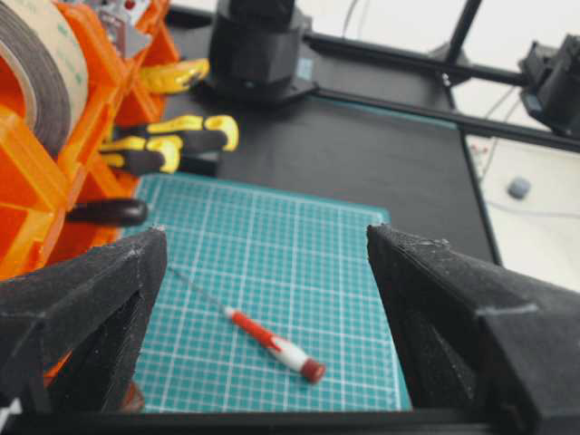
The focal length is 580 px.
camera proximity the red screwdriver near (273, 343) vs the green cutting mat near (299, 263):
The red screwdriver.
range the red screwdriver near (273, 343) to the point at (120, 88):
28 centimeters.
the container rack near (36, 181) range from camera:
25 centimeters.
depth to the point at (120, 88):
33 centimeters.
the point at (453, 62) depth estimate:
106 centimeters.
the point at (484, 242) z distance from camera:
71 centimeters.
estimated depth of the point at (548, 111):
95 centimeters.
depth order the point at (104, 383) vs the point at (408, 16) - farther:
The point at (408, 16).
